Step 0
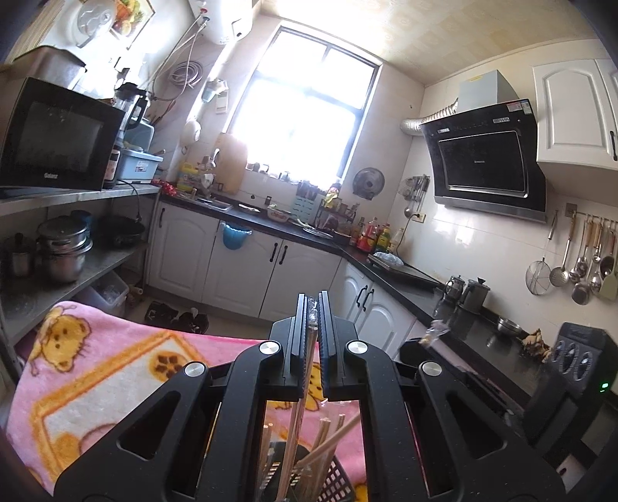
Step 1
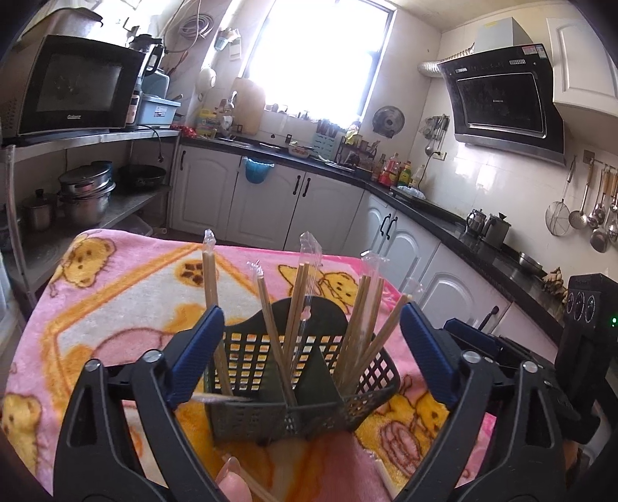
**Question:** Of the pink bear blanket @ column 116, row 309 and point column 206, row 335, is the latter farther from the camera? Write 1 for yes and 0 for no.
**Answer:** 0

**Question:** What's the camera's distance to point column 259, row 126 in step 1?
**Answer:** 5.9 ft

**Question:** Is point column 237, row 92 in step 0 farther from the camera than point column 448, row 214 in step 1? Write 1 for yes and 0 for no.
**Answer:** 1

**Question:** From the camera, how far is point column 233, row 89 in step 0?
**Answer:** 5.4 ft

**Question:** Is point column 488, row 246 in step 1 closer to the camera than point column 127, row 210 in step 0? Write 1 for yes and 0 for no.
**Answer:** 1

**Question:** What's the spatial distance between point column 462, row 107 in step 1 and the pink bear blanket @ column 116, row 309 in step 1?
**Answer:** 6.2 ft

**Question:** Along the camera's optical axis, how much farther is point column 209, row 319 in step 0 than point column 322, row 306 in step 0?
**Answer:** 4.4 ft

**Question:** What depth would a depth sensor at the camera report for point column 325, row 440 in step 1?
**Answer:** 0.7 ft

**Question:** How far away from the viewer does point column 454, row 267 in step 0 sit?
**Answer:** 4.3 ft

